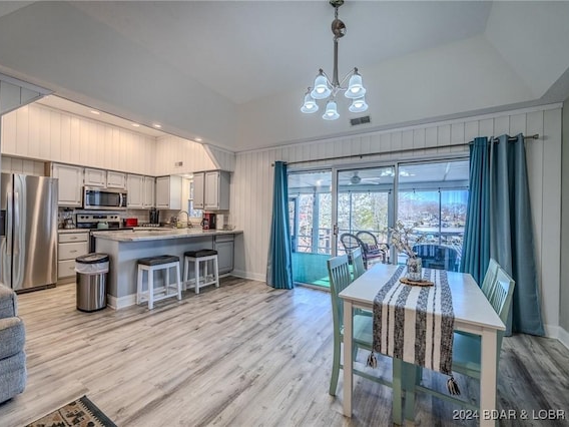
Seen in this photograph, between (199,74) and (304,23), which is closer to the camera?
(304,23)

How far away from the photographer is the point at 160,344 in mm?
2459

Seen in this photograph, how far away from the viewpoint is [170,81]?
10.8 ft

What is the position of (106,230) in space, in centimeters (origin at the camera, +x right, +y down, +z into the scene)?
(-345, 32, 499)

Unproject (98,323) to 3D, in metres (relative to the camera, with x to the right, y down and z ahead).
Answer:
(-2.07, 1.22, 2.85)

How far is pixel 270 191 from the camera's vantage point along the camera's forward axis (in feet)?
15.5

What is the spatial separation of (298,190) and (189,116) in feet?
6.99

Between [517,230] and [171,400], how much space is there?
3.63m

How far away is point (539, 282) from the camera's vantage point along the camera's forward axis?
2918mm

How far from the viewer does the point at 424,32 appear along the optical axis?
2.64 metres

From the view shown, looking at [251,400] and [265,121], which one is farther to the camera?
[265,121]

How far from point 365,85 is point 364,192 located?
1.50 metres

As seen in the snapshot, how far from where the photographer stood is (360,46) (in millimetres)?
2869

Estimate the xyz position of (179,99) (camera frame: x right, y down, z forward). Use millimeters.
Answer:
(-1411, -1527, 3489)

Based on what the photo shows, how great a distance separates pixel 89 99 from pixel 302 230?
3461 millimetres

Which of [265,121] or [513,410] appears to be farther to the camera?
[265,121]

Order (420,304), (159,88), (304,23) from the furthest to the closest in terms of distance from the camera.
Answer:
(159,88) > (304,23) > (420,304)

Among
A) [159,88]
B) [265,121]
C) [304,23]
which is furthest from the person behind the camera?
[265,121]

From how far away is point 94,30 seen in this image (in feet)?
8.11

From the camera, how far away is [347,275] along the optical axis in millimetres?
2172

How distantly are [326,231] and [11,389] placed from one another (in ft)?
12.6

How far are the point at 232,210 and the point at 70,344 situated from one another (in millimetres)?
3277

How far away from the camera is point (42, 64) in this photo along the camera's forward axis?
89.7 inches
